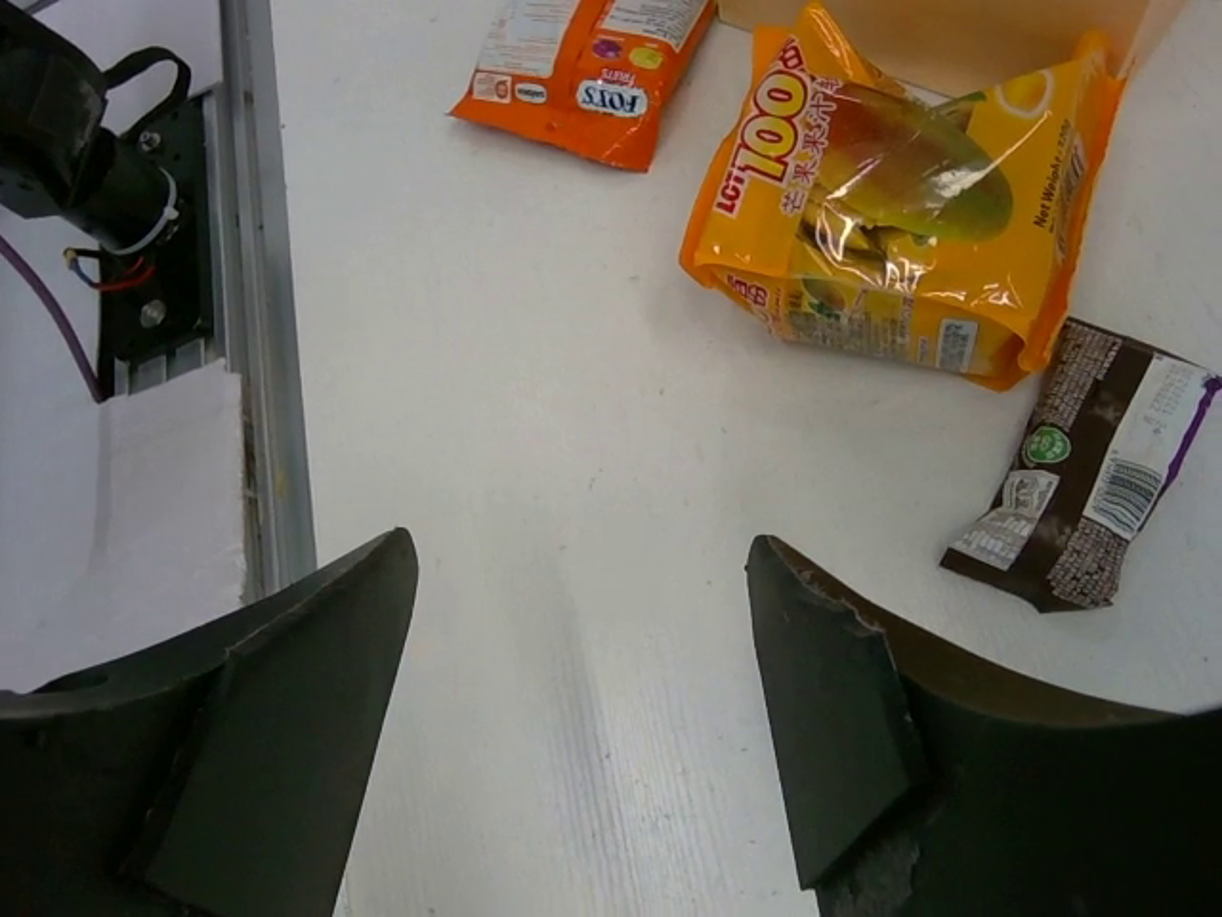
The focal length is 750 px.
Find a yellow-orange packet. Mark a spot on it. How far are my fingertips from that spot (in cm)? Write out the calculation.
Where the fingertips would meet: pixel (579, 553), depth ≈ 14.9 cm
Yellow-orange packet: pixel (884, 224), depth ≈ 28.0 cm
Forward = object depth − fingertip depth = 28.0 − 14.9 = 13.1 cm
Right of the fingertips ≈ 10.9 cm
Down from the fingertips ≈ -10.9 cm
Straight-line distance = √(forward² + right² + down²) = √(13.1² + 10.9² + (-10.9)²) = 20.2 cm
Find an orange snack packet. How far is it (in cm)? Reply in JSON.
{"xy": [575, 75], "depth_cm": 40.8}
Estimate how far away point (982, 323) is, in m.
0.268
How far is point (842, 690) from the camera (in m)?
0.091
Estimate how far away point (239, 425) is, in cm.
43.9
